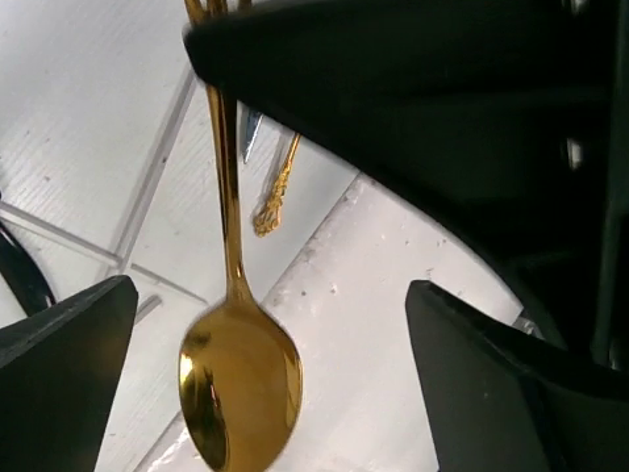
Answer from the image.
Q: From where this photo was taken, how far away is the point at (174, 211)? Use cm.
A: 31.7 centimeters
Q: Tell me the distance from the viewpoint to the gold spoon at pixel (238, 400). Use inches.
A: 6.4 inches
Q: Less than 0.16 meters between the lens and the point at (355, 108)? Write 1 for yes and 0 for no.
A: 1
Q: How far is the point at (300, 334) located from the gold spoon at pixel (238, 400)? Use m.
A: 0.293 meters
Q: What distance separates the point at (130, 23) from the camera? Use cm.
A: 25.6 centimeters
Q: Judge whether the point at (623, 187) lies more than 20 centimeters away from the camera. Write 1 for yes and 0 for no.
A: 0
